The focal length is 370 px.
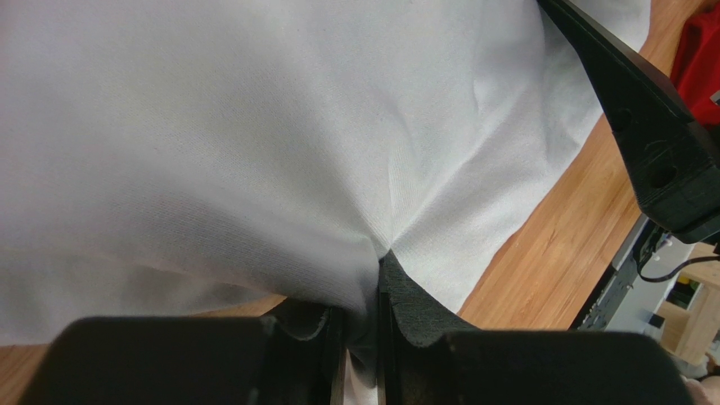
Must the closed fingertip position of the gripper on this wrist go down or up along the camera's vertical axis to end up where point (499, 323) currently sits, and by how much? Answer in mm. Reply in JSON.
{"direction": "down", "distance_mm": 78}

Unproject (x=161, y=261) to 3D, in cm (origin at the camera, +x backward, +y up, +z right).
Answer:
(-11.2, -1.7, -6.3)

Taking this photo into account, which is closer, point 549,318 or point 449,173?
point 449,173

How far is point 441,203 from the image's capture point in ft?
0.57

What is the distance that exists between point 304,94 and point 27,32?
0.07 metres

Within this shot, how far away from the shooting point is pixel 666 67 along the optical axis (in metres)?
0.36

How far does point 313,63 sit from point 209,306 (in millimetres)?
91

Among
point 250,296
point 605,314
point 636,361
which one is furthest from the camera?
point 605,314

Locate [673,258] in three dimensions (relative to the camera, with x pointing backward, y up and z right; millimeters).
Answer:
(-575, -83, 491)

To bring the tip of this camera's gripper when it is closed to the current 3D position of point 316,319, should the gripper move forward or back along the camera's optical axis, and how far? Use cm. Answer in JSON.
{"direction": "back", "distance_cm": 7.6}

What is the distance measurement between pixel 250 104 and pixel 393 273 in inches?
2.68

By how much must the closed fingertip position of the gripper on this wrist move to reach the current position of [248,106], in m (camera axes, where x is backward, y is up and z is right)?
(0.036, 0.050, -0.036)

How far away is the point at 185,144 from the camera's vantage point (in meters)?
0.11

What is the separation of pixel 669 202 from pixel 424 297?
0.292 ft

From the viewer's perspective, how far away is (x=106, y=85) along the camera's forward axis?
0.312 feet

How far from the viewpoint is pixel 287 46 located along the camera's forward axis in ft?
0.37

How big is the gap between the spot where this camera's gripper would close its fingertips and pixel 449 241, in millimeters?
55

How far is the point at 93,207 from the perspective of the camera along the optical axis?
0.321ft

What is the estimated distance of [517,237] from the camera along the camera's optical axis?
26.7 centimetres

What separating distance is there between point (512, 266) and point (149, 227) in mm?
251

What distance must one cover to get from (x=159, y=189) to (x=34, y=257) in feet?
0.11

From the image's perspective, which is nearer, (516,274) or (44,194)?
(44,194)

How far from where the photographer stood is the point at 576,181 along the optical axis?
1.009ft

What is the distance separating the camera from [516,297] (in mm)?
306

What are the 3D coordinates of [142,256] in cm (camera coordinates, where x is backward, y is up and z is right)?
(-10.8, -1.5, -6.7)

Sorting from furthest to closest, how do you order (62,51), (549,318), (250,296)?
(549,318), (250,296), (62,51)

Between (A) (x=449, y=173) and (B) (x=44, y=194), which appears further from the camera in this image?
(A) (x=449, y=173)
